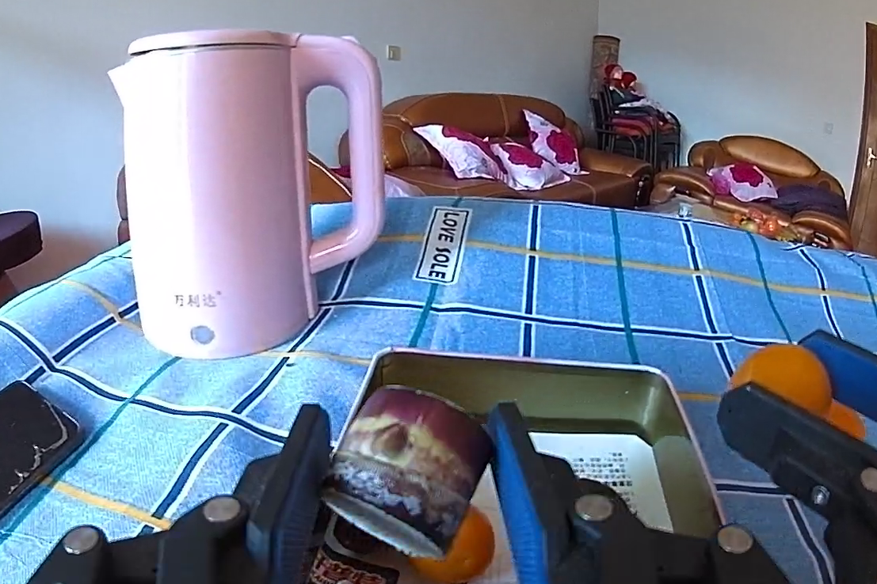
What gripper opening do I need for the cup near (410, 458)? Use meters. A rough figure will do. About 0.03 meters
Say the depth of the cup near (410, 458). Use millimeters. About 96 millimeters
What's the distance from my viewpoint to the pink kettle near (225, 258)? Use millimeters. About 294 millimeters
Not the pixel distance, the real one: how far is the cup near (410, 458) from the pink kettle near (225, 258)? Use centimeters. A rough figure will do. About 24 centimeters
